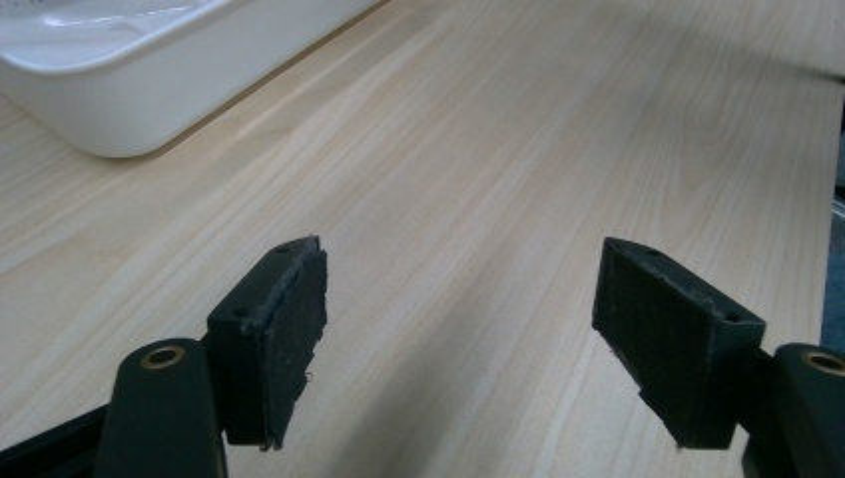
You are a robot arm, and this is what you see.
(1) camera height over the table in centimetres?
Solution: 15.1 cm
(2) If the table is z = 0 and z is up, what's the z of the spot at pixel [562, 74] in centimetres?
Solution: 0.0 cm
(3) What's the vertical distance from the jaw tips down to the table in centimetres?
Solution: 5.2 cm
